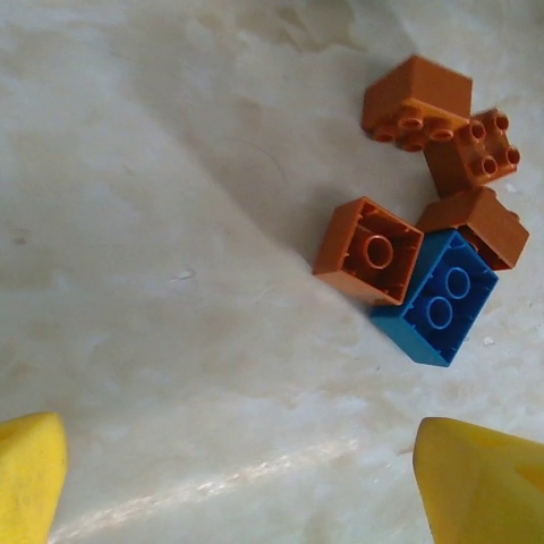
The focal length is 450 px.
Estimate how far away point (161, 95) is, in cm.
16.8
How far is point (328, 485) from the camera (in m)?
0.18
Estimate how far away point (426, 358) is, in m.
0.18
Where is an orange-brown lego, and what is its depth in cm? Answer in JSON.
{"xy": [370, 249], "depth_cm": 17.6}
